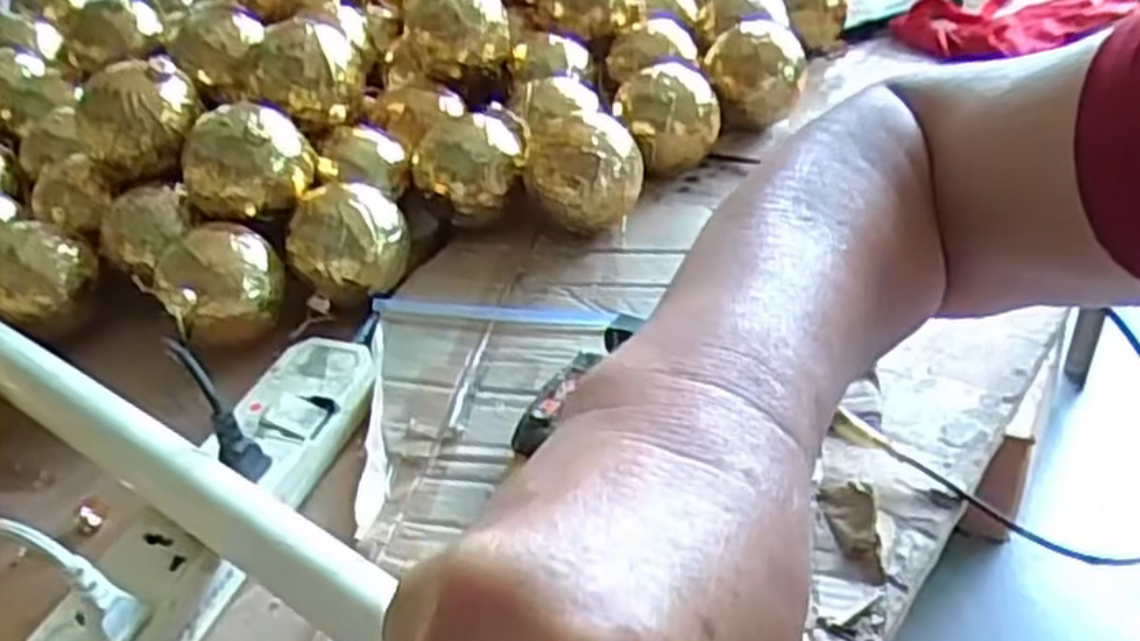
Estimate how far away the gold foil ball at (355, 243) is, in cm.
63.2
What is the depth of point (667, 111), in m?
0.700
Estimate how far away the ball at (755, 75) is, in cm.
76.9
